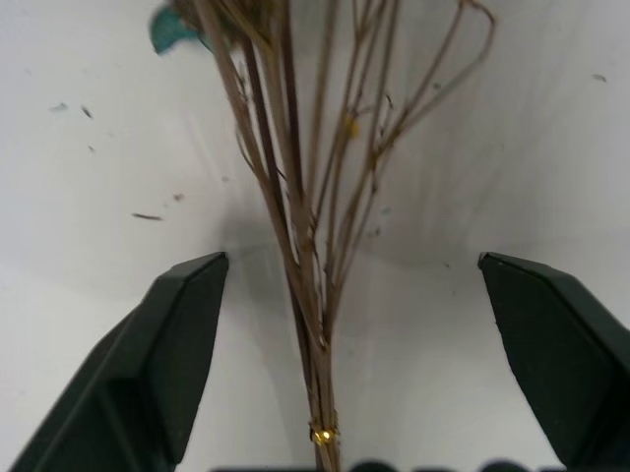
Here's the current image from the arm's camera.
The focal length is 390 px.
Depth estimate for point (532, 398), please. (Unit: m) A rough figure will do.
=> 0.08
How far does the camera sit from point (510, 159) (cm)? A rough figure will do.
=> 11
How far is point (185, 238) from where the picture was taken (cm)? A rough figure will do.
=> 11
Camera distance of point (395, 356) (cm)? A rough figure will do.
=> 12
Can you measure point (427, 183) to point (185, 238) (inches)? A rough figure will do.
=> 3
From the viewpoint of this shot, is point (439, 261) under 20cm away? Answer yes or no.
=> yes
